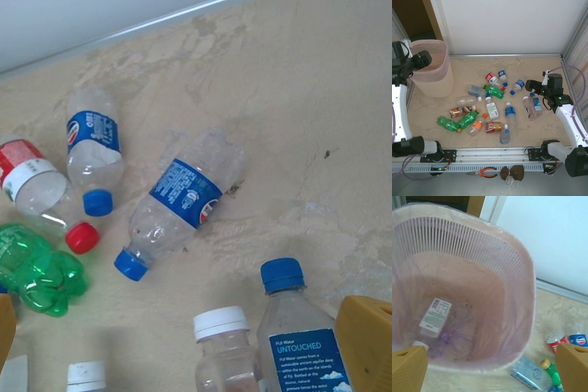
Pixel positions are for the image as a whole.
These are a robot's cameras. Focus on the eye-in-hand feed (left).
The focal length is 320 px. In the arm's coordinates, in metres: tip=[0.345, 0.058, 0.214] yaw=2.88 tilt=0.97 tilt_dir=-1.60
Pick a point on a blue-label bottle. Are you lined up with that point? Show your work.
Blue-label bottle: pixel (178, 200)
Spot straight below the gripper: (250, 337)
Gap right in the image ≈ -0.048 m
Gap up in the image ≈ 0.108 m
Image right, in the arm's axes = (cos(yaw), sin(yaw)) = (cos(2.88), sin(2.88)) = (-0.966, 0.259)
Image up, in the arm's axes = (-sin(yaw), cos(yaw)) = (-0.259, -0.966)
Move = gap right · image right + gap up · image up = -0.048 · (-0.966, 0.259) + 0.108 · (-0.259, -0.966) = (0.018, -0.117) m
New position = tip + move = (0.345, 0.058) + (0.018, -0.117) = (0.363, -0.059) m
Length of the move = √(0.018² + (-0.117)²) = 0.118 m
Lined up (within 0.02 m)? 0.118 ≥ 0.02, so no
